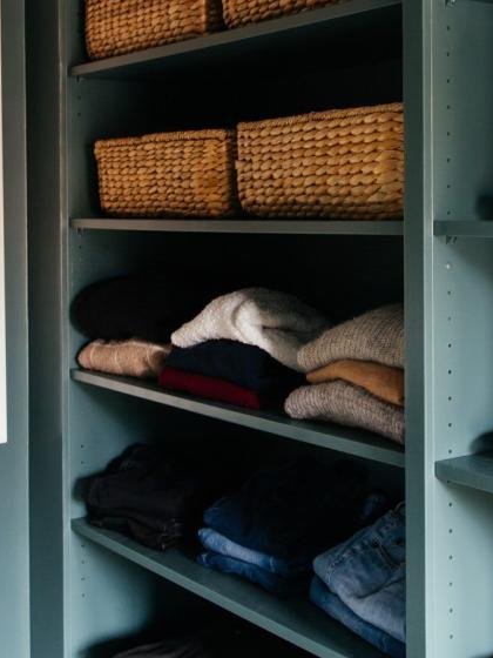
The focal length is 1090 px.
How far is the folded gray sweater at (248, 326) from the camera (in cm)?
191.8
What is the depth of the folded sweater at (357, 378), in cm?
160.0
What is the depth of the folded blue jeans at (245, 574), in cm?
186.4
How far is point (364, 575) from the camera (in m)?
1.675
